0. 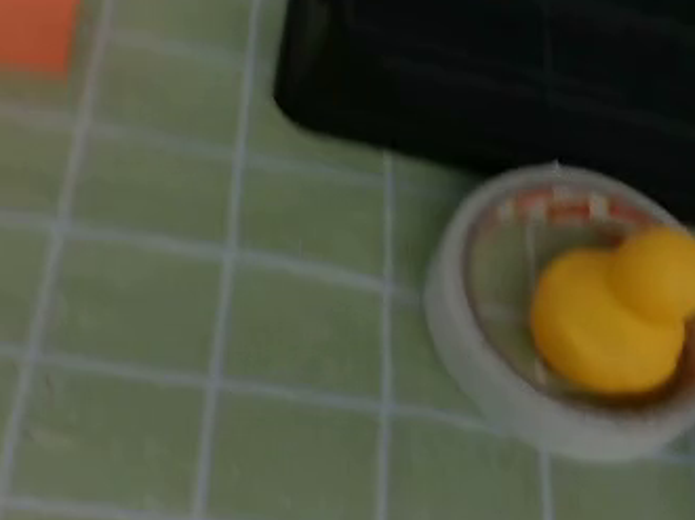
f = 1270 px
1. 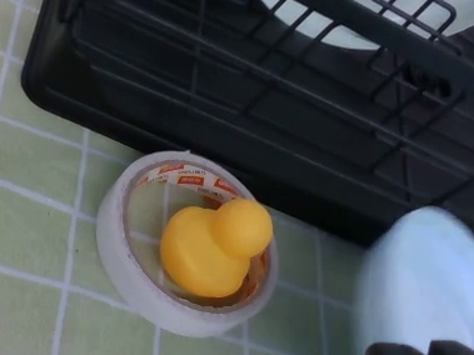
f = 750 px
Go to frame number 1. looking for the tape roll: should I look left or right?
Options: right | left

left

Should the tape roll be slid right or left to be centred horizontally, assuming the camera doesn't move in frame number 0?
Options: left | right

left

